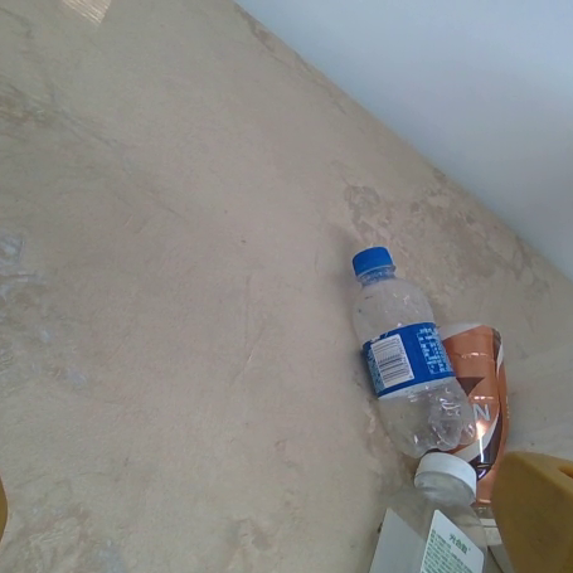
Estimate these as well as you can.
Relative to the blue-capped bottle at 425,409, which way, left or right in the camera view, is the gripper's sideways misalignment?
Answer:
Left.
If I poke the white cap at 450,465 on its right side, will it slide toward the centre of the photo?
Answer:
Yes.
